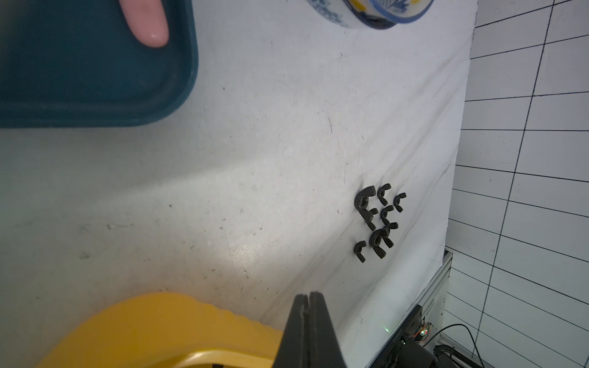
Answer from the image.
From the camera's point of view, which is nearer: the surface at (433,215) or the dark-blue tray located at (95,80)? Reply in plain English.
Pretty sure it's the dark-blue tray located at (95,80).

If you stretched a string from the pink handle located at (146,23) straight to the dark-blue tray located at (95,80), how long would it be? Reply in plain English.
I get 3.1 centimetres.

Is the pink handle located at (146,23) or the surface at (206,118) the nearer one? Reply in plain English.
The closer one is the pink handle located at (146,23).

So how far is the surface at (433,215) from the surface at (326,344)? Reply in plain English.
Just about 48.7 centimetres.

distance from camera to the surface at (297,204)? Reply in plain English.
It's 18.6 centimetres away.

